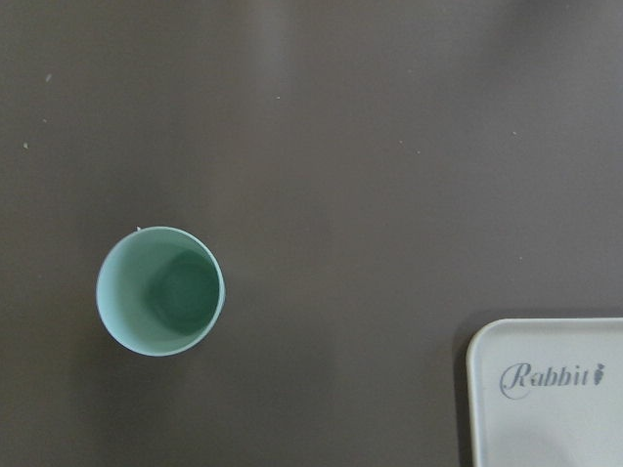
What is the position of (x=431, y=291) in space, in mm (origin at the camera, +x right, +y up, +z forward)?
(98, -47, 370)

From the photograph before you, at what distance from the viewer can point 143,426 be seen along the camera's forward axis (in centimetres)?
34.2

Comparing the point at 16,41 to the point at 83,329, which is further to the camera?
the point at 16,41

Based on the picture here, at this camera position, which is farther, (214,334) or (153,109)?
(153,109)

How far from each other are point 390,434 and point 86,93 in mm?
369

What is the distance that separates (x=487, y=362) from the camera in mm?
362

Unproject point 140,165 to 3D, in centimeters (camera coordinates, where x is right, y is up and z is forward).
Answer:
(-14.0, 5.5, 37.1)

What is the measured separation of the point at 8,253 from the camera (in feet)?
1.16

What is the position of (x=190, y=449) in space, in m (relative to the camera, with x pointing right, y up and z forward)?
(-0.091, -0.163, 0.341)

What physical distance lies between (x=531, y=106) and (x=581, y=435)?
27.6 cm

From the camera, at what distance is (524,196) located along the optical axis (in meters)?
0.39

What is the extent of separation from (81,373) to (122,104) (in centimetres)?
21.8

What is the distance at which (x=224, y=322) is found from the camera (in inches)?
14.03

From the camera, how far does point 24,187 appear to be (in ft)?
1.19

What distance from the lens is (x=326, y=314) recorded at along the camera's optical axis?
0.36m

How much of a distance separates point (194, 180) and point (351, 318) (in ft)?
0.56

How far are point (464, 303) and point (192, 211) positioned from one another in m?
0.23

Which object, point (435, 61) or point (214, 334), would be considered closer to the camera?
point (214, 334)

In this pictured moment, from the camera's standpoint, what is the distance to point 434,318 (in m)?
0.37

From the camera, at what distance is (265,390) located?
0.35 metres

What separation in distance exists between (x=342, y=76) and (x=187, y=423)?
30.9cm
